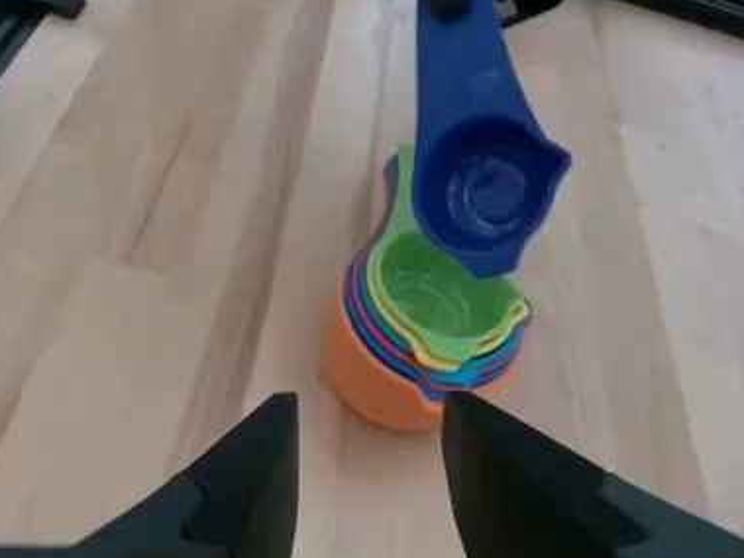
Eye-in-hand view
The blue cup at (485, 185) is the target. How far do I shift sideways and vertically to align?
Answer: right by 2.2 inches, then up by 0.6 inches
Along the approach direction, how far is the blue cup at (485, 185) past the fingertips?
Answer: 5.5 inches
How far would my fingertips travel in a straight line to get to the big orange cup at (387, 382)?
Answer: 6.0 inches
